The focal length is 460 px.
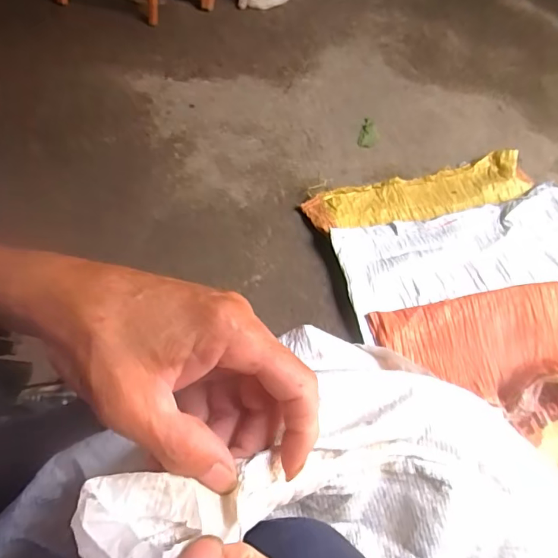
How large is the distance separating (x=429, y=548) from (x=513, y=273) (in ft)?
2.08

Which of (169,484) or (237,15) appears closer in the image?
(169,484)

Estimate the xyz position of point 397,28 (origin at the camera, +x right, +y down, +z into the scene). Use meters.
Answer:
(0.331, -0.694, 1.296)

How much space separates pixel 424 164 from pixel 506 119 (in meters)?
0.27

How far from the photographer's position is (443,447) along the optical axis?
0.30 meters

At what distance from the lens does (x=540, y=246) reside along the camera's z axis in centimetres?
84.6

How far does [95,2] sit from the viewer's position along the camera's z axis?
4.592ft

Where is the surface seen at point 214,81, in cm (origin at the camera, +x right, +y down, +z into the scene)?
(-16.2, -49.8, 120.0)

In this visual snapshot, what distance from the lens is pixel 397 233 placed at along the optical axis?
2.864 feet

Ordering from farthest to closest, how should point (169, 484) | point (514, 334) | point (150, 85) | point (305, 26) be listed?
1. point (305, 26)
2. point (150, 85)
3. point (514, 334)
4. point (169, 484)

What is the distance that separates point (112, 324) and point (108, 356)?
0.046 feet

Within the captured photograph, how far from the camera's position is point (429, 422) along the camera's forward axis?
0.970 ft

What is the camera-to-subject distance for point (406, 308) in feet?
2.55

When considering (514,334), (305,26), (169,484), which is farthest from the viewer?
(305,26)

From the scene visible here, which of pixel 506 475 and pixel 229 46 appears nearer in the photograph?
pixel 506 475

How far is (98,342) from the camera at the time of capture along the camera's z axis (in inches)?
7.76

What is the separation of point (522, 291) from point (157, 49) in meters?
1.11

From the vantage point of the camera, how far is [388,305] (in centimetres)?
78.1

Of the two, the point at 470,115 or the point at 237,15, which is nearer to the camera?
the point at 470,115

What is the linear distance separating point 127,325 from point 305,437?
96 millimetres

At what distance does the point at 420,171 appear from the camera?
3.234 feet

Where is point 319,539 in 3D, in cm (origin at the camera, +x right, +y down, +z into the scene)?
(2.4, 15.5, 26.8)

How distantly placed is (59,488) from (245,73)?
3.789 feet
